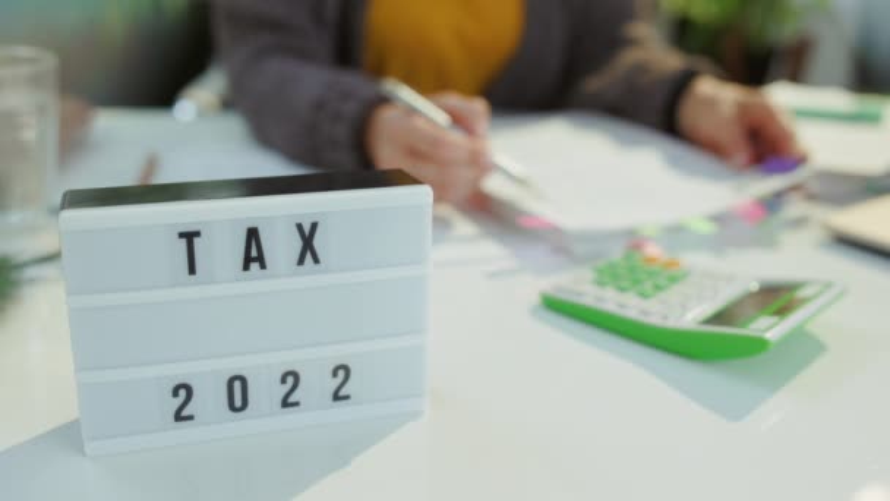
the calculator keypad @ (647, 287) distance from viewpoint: 80.7 centimetres.
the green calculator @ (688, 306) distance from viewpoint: 78.7 centimetres.
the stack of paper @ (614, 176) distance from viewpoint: 100.3 centimetres.
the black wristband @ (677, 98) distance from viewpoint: 113.3 centimetres.
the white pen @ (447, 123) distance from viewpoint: 93.7 centimetres.
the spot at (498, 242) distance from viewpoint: 91.8 centimetres.
